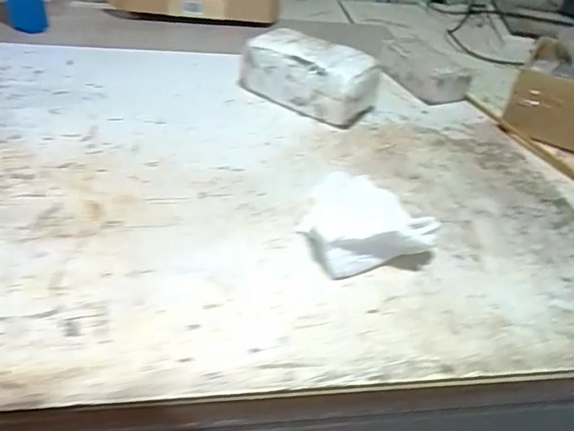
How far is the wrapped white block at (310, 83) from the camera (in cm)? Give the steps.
Opposite edges: (242, 52), (376, 98)
True span ≈ 26.0 cm
Apparent span = √((376 - 242)² + (98 - 52)²) = 142 px
Focal length ≈ 470 px
Distance from the camera = focal length × true span / apparent span = 470 × 26.0 / 142 = 86.1 cm
